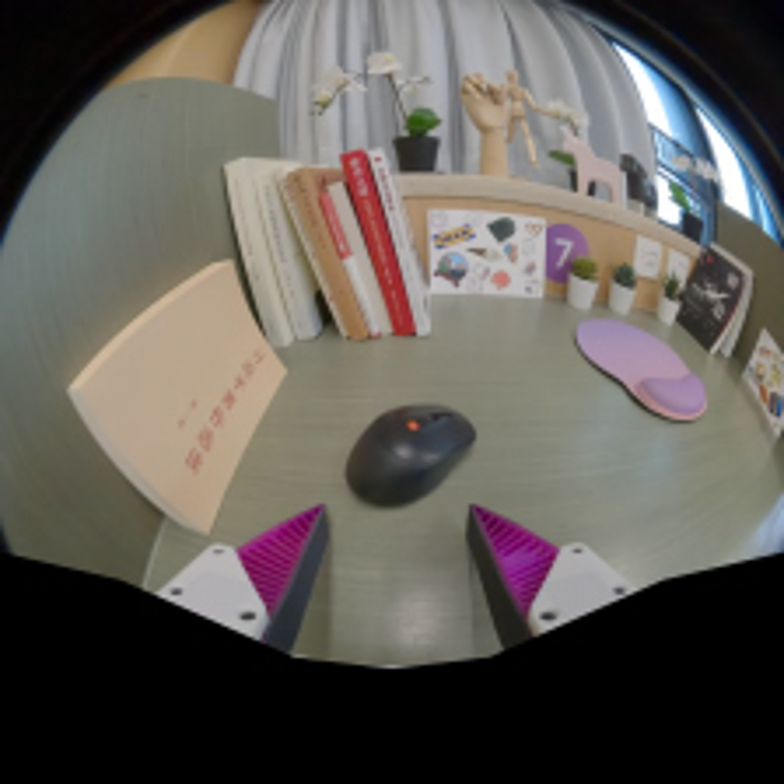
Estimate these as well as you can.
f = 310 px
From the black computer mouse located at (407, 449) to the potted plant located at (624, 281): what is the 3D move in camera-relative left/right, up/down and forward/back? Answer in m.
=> 0.431 to the right; 0.248 up; 0.218 forward
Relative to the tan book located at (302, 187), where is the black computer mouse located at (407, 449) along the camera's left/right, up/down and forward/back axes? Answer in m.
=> 0.110 to the right; 0.266 down; 0.066 back
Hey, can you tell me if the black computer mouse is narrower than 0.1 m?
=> Yes.
